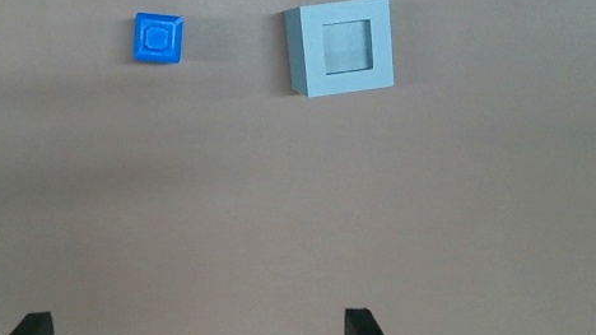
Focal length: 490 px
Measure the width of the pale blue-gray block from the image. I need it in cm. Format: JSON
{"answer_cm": 10.3}
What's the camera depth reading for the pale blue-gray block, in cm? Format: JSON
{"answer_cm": 49.8}
